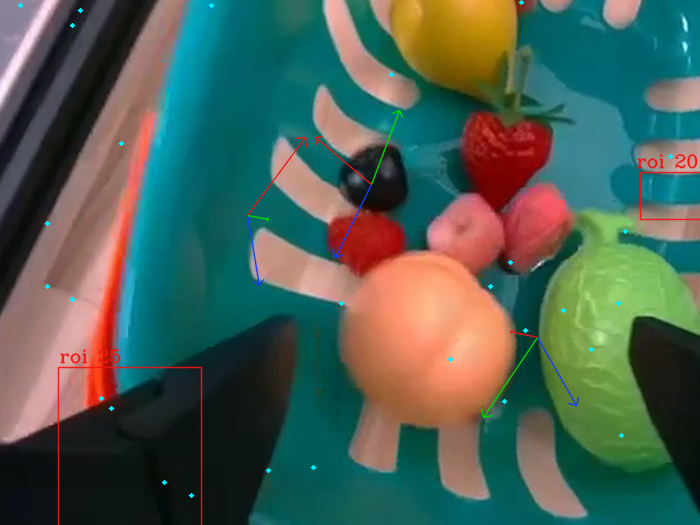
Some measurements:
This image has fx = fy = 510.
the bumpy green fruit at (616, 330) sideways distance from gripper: right by 4 centimeters
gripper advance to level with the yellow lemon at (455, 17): 9 centimeters
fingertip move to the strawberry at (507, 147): right by 2 centimeters; up by 3 centimeters; forward by 7 centimeters
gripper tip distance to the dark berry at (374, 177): 8 centimeters
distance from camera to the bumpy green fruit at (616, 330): 13 centimeters
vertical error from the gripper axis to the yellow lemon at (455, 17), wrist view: up by 7 centimeters
